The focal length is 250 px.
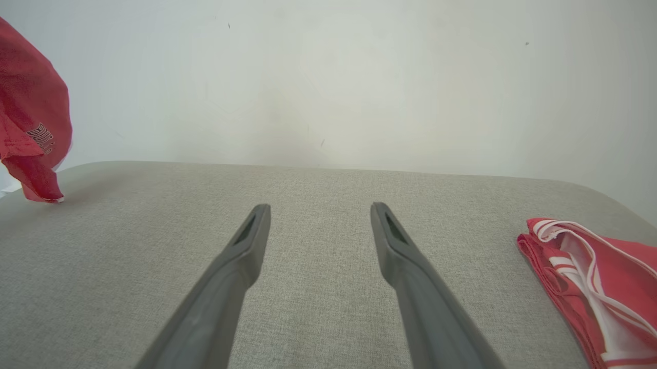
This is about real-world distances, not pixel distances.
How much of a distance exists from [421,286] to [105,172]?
57.6 cm

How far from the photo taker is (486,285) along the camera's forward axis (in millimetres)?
212

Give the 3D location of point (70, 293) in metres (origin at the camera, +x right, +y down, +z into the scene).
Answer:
(-0.233, 0.081, 0.215)

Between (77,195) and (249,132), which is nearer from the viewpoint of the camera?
(77,195)

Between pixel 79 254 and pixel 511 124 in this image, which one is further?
pixel 511 124

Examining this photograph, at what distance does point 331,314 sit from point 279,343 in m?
0.042

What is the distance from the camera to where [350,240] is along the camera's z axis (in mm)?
260

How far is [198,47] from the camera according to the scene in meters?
0.526

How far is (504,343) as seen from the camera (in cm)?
17.3

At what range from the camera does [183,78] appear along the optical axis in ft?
1.844

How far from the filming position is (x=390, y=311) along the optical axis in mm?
194

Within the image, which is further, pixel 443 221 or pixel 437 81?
pixel 437 81

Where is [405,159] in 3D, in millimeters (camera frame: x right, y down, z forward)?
(172, -99, 567)

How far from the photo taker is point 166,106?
23.72 inches

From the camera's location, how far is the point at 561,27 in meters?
0.406

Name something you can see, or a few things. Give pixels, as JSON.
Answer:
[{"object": "garment", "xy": [30, 118]}]

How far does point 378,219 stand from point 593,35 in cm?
60.7

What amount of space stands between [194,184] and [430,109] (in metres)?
0.458
